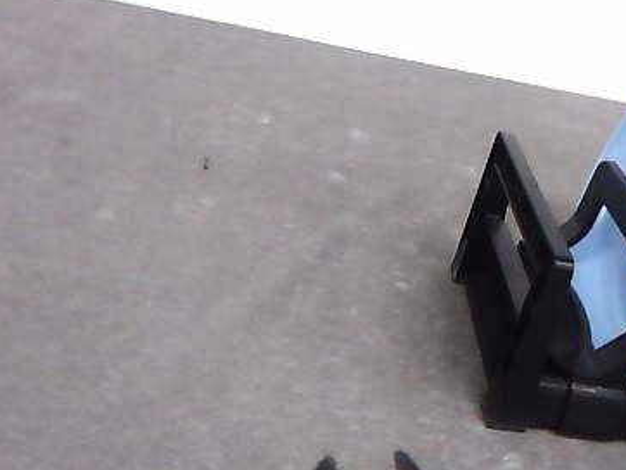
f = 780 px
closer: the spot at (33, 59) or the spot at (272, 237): The spot at (272, 237).
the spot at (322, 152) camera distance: 0.51 m.
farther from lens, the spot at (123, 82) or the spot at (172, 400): The spot at (123, 82).
